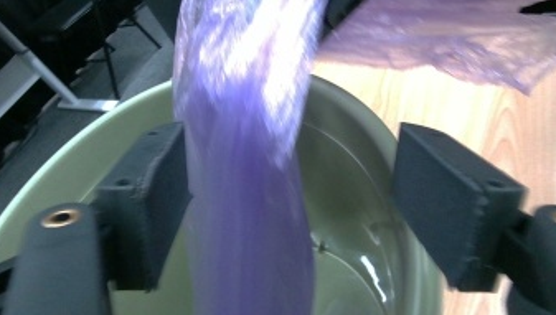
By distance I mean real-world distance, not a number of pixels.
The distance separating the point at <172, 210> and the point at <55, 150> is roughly 1.98 metres.
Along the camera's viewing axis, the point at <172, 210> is 0.09 metres out.
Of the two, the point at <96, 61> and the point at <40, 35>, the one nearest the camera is the point at <40, 35>.
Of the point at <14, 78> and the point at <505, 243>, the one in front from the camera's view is the point at <505, 243>.
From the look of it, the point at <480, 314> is 0.27 metres from the camera.
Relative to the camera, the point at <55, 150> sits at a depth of 1.74 metres.
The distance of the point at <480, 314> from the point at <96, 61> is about 2.41 metres.
